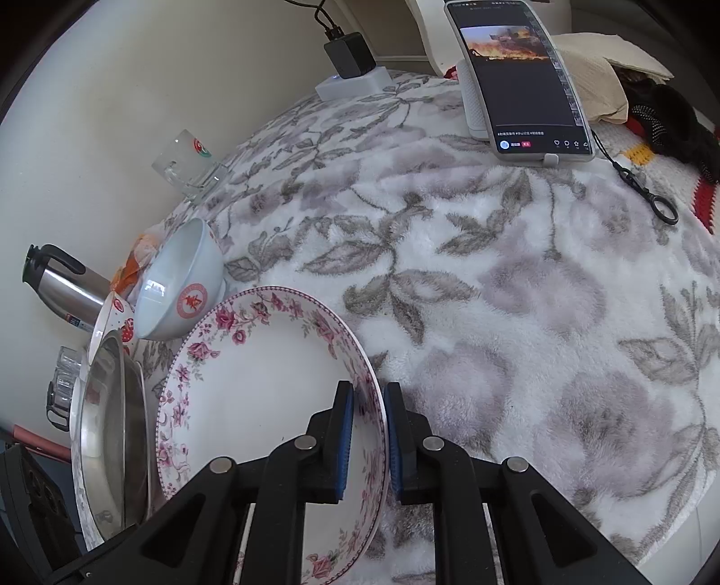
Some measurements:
the flowered cloth near [517, 315] z-depth (cm) = 11.4
the surface at [409, 364] camera depth (cm) = 12.8
the surface at [321, 296] depth (cm) = 16.7
the flowered cloth near [517, 315] to the surface at [496, 447] dist (cm) = 6.0
lens-to-surface at [483, 117] distance (cm) = 14.1
the surface at [496, 447] depth (cm) = 9.7
